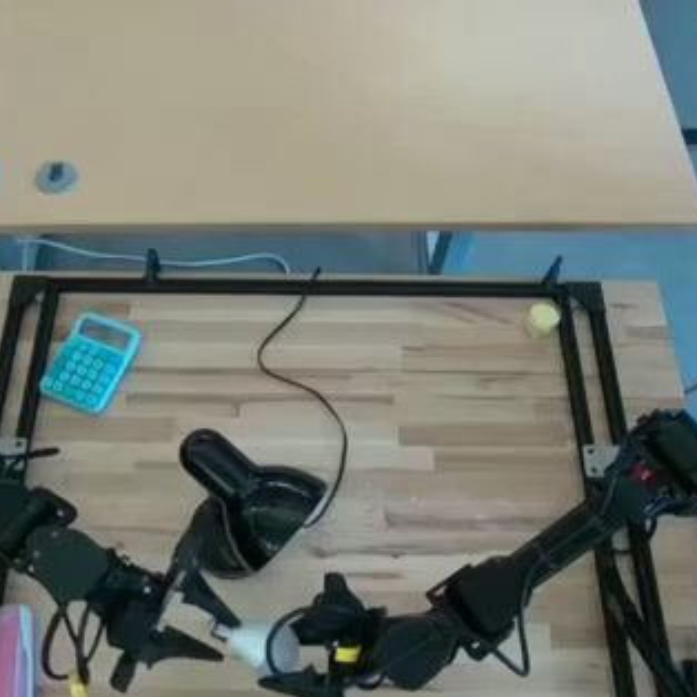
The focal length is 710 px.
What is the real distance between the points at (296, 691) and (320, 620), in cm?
10.1
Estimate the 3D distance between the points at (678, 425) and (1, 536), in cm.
67.2
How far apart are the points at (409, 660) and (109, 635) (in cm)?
28.5
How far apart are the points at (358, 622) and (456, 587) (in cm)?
10.6
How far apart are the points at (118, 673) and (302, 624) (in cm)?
20.2
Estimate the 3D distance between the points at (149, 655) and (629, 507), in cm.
49.5
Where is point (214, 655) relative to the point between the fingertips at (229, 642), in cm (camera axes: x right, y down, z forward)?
-1.6, 1.3, -0.4
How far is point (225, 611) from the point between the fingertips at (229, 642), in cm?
3.5
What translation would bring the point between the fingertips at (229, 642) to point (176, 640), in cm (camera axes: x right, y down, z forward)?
-5.7, -0.3, -0.2
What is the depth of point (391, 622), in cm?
73.9
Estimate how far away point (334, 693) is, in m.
0.69
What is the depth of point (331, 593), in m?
0.72
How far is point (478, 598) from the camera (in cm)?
71.5
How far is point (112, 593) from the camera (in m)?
0.72
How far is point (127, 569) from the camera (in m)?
0.73
